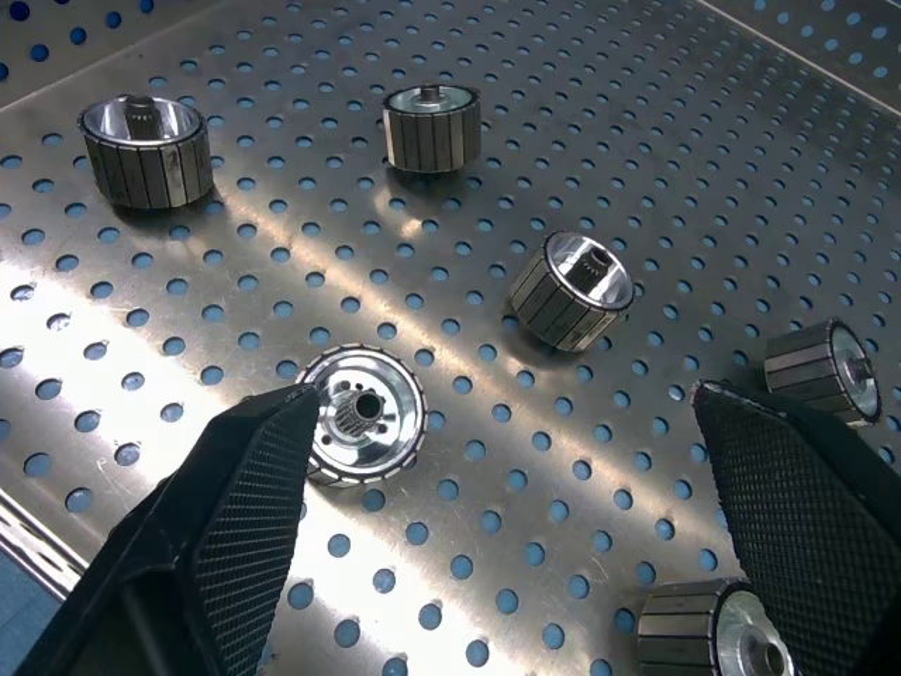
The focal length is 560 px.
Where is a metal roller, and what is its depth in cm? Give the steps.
Pixel: (148, 144)
Edge pixels: (139, 96), (152, 208)
Size in pixels = √((152 - 139)² + (208 - 96)²) = 113 px
Physical size ≈ 3.6 cm
Depth = focal length · physical size / size in pixels = 560 · 3.6 / 113 = 17.8 cm
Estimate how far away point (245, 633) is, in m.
0.069
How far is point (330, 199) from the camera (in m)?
0.216
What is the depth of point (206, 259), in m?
0.194
